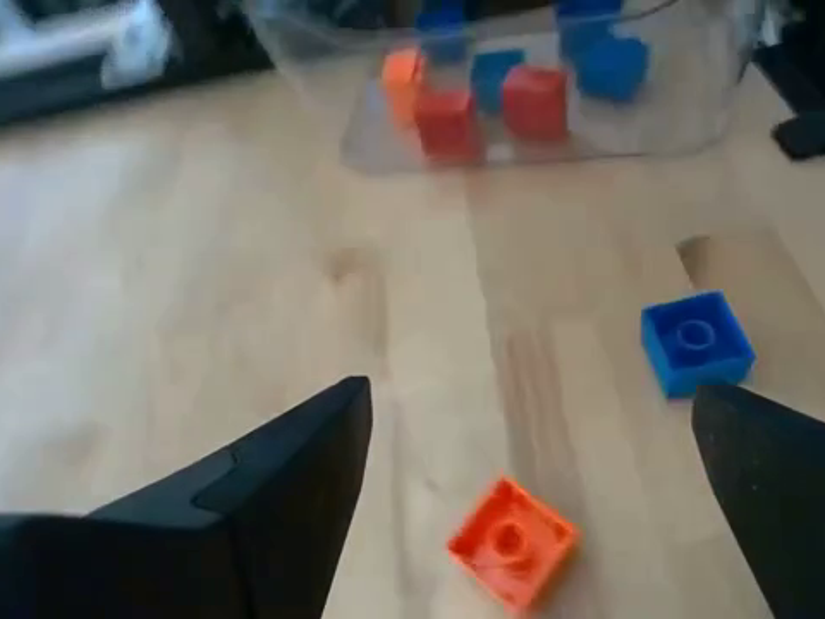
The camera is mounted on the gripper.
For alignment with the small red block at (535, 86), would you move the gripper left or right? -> Right.
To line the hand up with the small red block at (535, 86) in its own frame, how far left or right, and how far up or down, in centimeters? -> 1.8 centimeters right; 6.9 centimeters up.
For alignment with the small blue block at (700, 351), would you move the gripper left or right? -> Right.
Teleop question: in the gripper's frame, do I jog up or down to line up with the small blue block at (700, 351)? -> Down.
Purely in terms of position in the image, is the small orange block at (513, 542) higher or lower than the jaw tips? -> Lower.
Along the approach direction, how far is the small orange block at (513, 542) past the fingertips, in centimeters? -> 4.9 centimeters.
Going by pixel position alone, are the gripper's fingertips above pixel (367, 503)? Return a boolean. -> True.
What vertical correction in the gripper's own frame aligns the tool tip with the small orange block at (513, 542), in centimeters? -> 7.6 centimeters down.
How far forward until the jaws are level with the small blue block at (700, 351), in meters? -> 0.094 meters.
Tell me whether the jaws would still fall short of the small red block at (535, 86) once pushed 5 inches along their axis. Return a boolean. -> True
